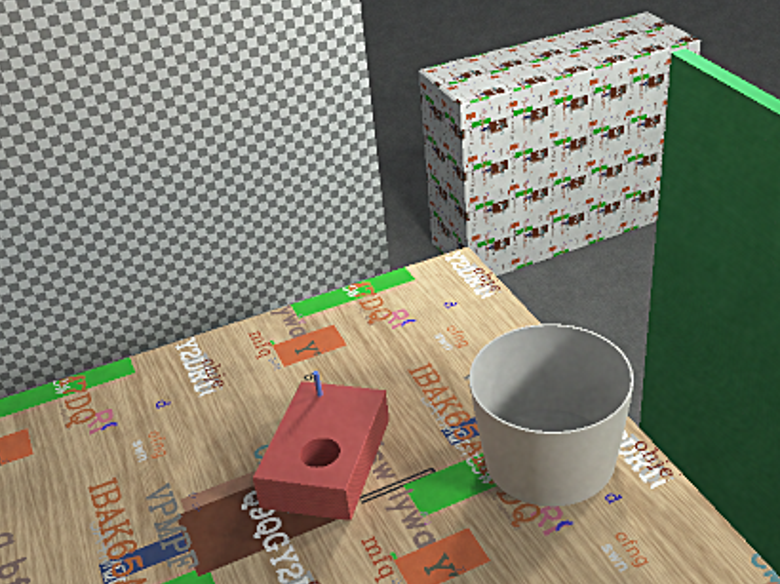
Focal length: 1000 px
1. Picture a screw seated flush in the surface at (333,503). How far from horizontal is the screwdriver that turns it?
~0°
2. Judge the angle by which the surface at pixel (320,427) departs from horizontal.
~0°
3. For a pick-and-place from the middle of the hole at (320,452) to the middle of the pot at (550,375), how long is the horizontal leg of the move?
~19 cm
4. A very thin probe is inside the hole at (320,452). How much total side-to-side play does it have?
~3 cm
